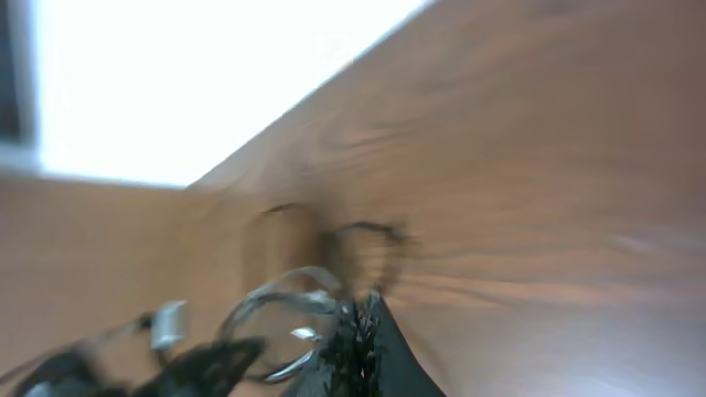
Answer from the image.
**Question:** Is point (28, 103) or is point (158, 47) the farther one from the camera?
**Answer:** Point (28, 103).

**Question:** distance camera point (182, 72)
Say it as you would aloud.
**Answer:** Fifty-nine centimetres.

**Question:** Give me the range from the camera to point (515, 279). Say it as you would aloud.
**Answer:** Thirty-two centimetres.

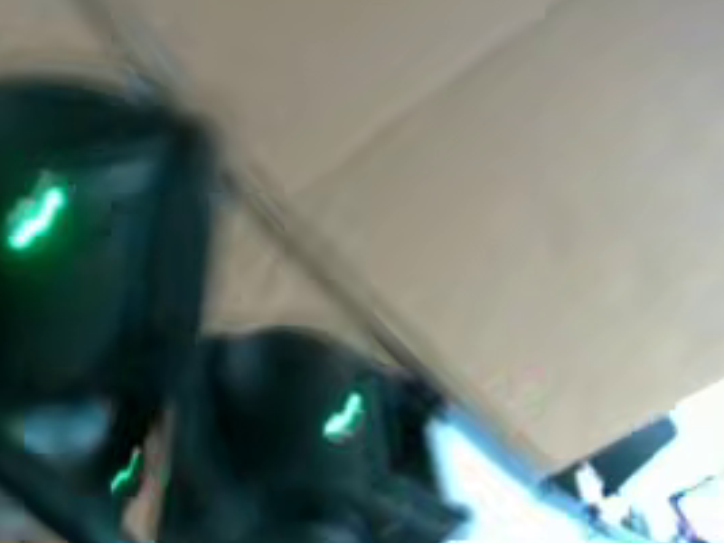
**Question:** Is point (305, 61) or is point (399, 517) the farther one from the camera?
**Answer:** Point (305, 61).

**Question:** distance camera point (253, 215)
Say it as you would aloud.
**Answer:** Ninety-three centimetres.

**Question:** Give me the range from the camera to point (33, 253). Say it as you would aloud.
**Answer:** Nineteen centimetres.

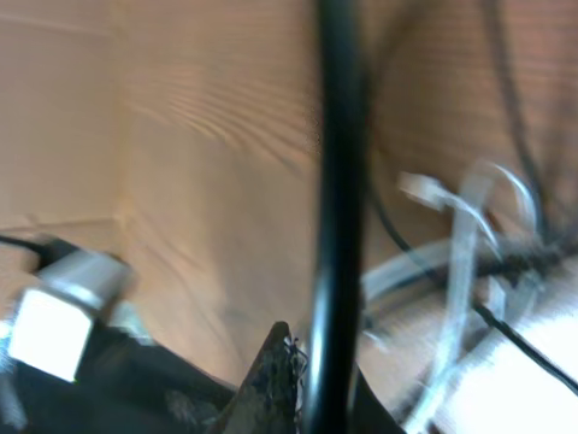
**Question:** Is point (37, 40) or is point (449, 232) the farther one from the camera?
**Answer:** Point (37, 40).

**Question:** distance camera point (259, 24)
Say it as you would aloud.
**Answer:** Thirty-seven centimetres.

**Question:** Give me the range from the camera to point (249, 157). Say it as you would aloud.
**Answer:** Forty-one centimetres.

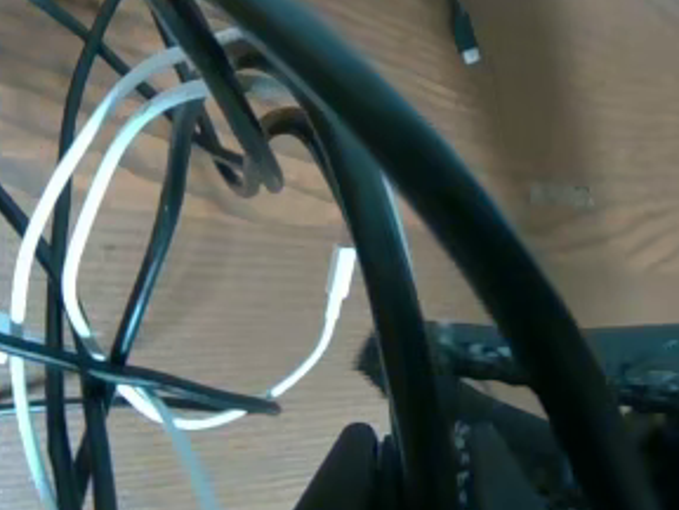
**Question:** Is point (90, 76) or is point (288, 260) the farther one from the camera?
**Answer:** Point (288, 260).

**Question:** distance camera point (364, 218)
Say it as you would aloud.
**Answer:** Eight centimetres.

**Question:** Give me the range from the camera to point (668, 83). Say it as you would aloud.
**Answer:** Fifty-six centimetres.

